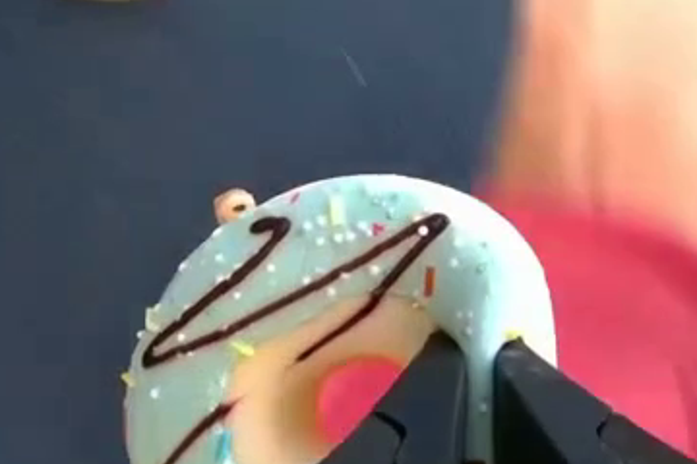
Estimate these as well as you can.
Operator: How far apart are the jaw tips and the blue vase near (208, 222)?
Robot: Not in frame.
Operator: Where in the image can you see a pale green iced donut?
Robot: (312, 337)
